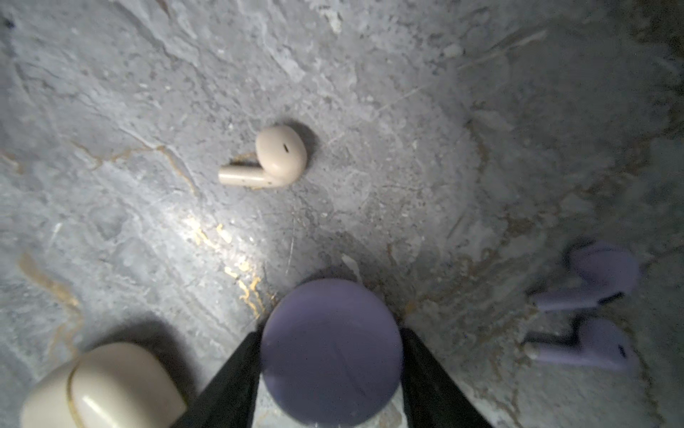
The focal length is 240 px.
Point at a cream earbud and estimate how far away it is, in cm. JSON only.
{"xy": [281, 152], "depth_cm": 7.2}
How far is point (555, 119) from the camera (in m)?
0.083
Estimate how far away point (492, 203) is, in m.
0.088
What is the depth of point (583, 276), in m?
0.087
